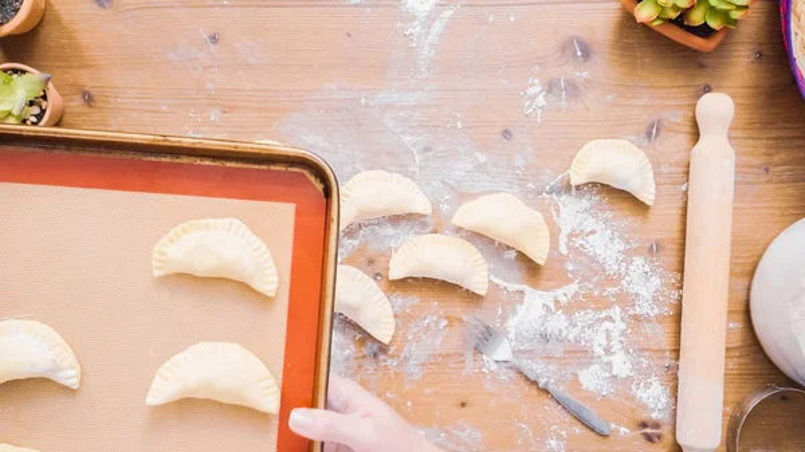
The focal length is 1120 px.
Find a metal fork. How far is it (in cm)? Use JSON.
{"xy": [505, 354], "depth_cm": 120.7}
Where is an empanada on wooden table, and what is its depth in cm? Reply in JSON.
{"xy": [442, 262], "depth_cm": 119.7}
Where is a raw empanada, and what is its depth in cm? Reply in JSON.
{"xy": [216, 377], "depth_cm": 100.5}
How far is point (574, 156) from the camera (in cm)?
123.4
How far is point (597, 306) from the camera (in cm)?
122.7
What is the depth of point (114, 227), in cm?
99.5
